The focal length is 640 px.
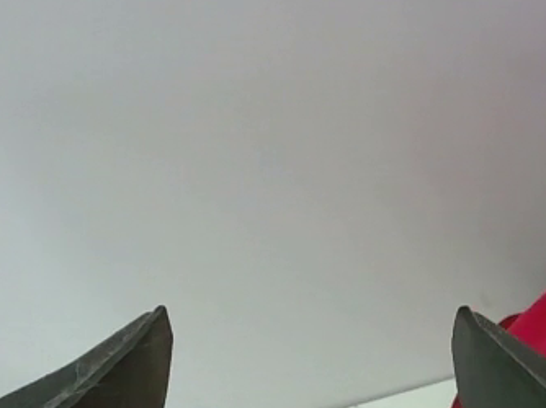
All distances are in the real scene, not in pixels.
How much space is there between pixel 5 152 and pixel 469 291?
0.947ft

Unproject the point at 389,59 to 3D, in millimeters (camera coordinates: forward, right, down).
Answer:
(283, 52, -64)

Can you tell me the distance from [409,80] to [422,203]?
0.273 feet

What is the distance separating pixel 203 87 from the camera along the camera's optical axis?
31.0 cm

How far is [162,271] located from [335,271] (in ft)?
0.38

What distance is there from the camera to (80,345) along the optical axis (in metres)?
0.53

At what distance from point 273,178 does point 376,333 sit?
0.17 meters

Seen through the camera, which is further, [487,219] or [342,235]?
[342,235]

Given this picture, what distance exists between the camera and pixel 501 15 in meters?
0.26

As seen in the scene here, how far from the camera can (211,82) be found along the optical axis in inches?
12.08

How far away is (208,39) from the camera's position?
0.951 ft

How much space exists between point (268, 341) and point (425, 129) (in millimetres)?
237

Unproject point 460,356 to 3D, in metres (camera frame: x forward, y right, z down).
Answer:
(0.140, 0.042, 0.034)

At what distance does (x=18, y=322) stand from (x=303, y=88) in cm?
33.2

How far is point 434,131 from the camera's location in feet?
1.01

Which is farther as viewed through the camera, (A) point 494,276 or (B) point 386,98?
(A) point 494,276

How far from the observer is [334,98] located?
30.4 cm

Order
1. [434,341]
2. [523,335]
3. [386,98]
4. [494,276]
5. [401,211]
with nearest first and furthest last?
1. [523,335]
2. [386,98]
3. [401,211]
4. [494,276]
5. [434,341]

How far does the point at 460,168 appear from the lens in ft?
1.07

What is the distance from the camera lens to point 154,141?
34.1 centimetres

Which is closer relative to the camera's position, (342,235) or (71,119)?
(71,119)

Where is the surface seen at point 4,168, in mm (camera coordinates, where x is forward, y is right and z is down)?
(375, -152, -20)

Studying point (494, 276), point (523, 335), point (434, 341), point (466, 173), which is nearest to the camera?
point (523, 335)
